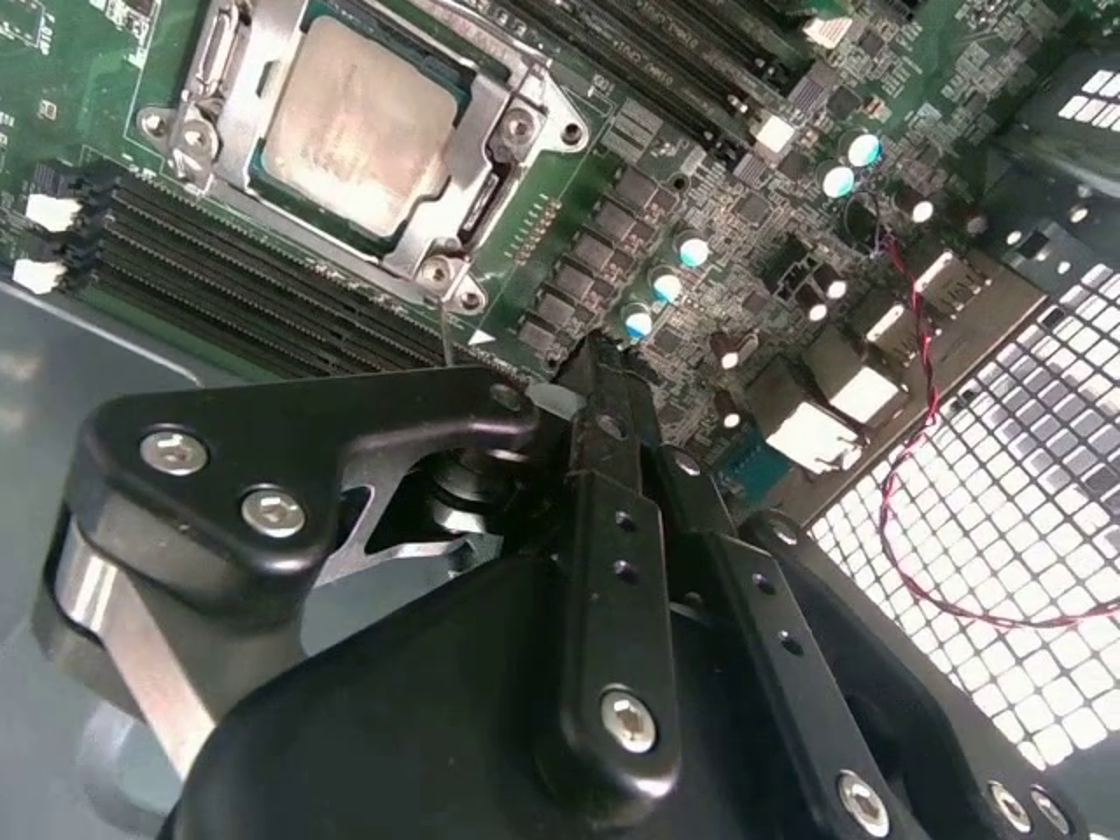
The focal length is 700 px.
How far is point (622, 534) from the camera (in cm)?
8.8
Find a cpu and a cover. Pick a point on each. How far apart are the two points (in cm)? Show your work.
Cpu: at (357, 121), depth ~ 17.3 cm
Cover: at (482, 167), depth ~ 18.0 cm
Offset in the image plane ~ 3.2 cm
Depth offset = 18.0 - 17.3 = 0.7 cm
Distance = sqrt(offset in the image plane**2 + depth offset**2) = sqrt(3.2**2 + 0.7**2) = 3.3 cm
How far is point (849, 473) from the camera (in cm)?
20.2
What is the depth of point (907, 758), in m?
0.085
